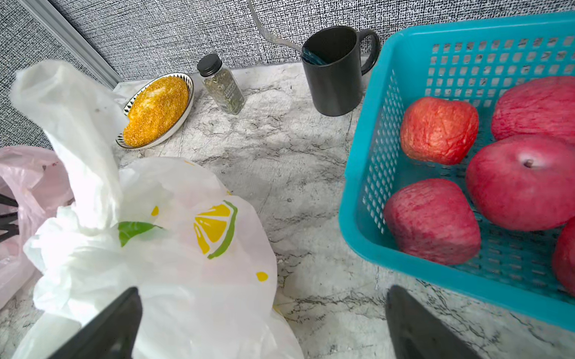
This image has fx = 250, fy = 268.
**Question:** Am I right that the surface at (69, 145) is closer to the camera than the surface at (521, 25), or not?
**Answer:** yes

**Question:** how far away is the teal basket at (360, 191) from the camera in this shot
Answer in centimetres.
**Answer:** About 23.4 centimetres.

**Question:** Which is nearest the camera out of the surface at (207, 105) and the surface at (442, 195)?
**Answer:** The surface at (442, 195) is closer.

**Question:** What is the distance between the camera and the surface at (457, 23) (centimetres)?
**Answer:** Roughly 28.4 centimetres.

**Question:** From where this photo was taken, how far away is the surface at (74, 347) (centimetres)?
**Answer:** The depth is 6.5 centimetres.

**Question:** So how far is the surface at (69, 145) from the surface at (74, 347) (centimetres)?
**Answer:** I'd say 10.4 centimetres.

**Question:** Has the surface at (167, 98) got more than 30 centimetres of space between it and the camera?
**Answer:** yes

